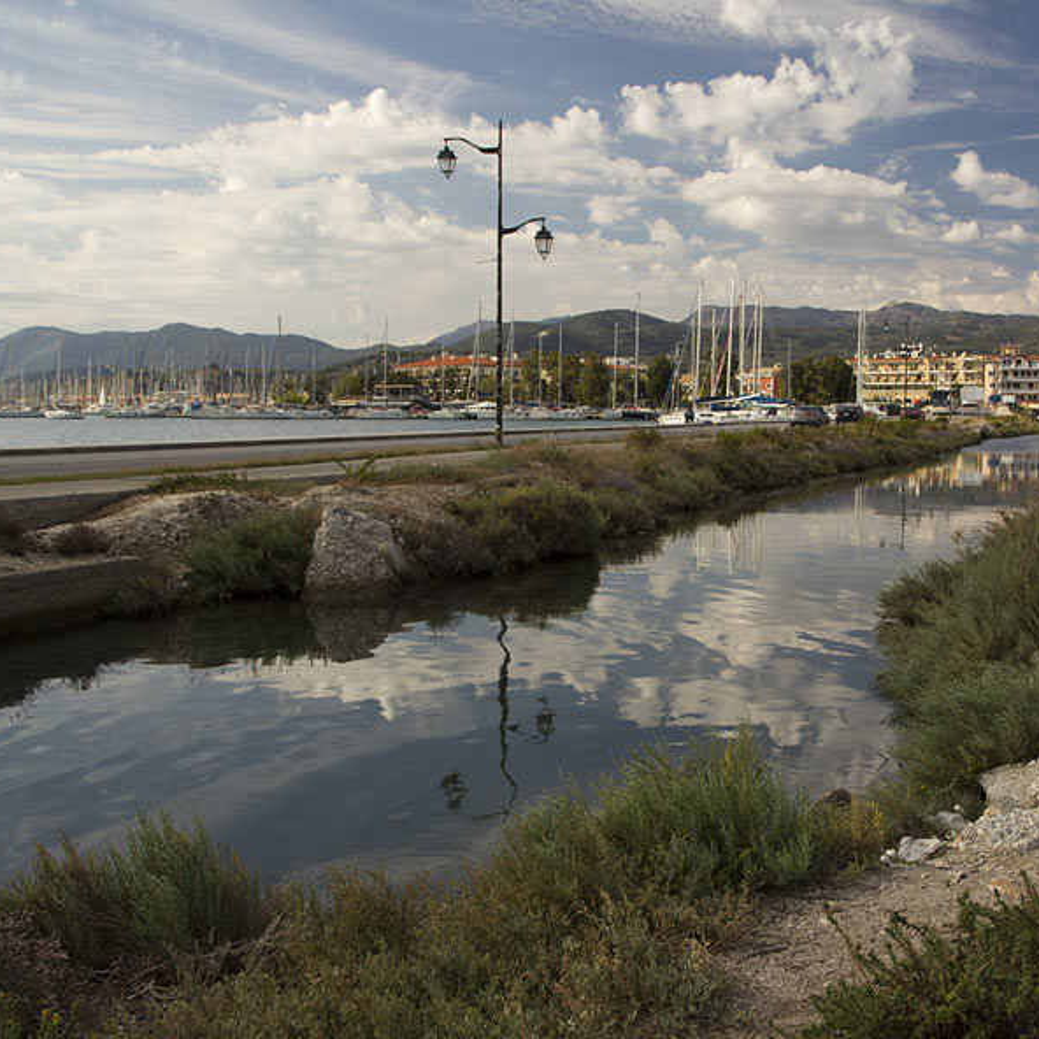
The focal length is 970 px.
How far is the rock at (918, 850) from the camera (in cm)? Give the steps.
Endpoints: (897, 847), (945, 849)
Real size: about 27.6 cm
Size in the image = sqrt((945 - 897)^2 + (849 - 847)^2) = 48 px
Depth = focal length * real size / size in the image = 970 * 27.6 / 48 = 557.8 cm
